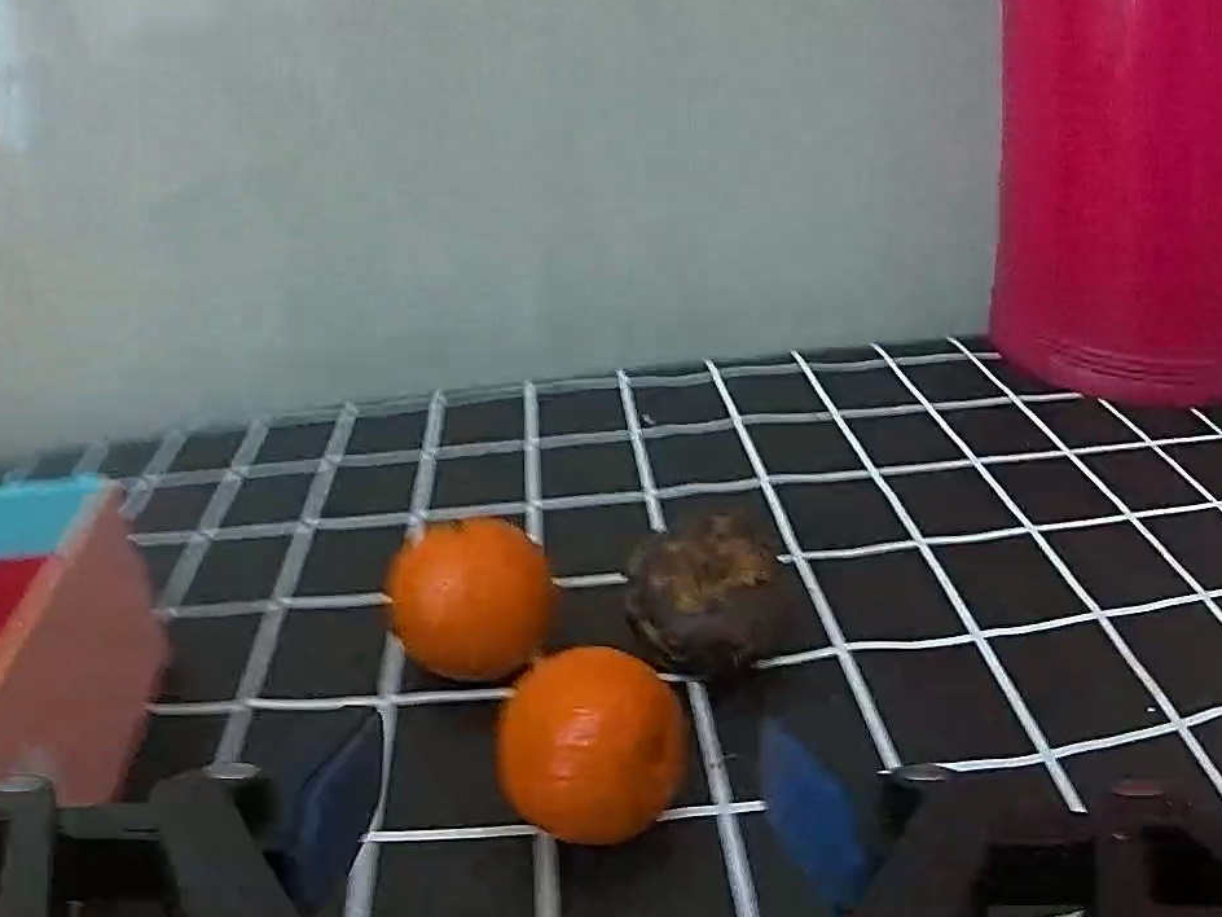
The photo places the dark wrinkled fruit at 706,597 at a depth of 23.6 cm.
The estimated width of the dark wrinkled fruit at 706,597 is 4.0 cm.
